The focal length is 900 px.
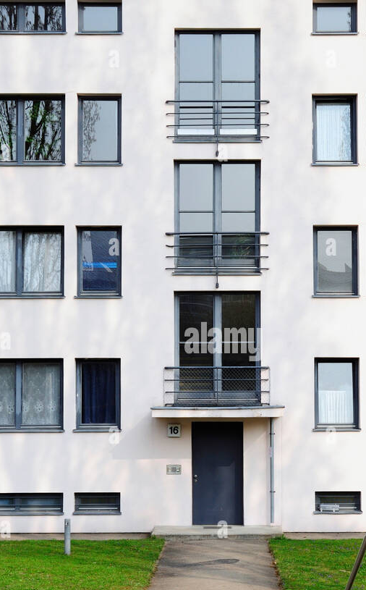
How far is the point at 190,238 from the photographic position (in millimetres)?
21310

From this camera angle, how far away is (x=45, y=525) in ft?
67.5

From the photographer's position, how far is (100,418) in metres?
21.0

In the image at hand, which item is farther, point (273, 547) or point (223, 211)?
point (223, 211)

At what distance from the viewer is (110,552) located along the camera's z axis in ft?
58.1

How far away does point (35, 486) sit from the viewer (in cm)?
2060

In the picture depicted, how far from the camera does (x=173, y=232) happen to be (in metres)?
21.2

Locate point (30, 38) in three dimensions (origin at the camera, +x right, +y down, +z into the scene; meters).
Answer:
(-3.53, -5.94, 21.77)

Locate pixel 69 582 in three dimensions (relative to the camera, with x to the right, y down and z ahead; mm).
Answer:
(-1823, 4570, 14112)

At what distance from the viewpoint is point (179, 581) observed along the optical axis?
14652mm

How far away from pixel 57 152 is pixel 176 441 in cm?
738

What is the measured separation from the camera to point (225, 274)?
21056mm

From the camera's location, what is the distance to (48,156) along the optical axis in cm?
2178

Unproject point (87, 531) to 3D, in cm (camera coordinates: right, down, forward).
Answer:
(-222, 544, 2048)

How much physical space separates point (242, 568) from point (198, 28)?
12545mm

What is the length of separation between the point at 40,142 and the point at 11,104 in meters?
1.14

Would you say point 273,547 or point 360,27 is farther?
point 360,27

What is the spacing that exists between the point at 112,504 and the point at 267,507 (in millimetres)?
3585

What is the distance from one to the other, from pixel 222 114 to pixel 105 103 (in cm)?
276

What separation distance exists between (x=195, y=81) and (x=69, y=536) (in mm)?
10887
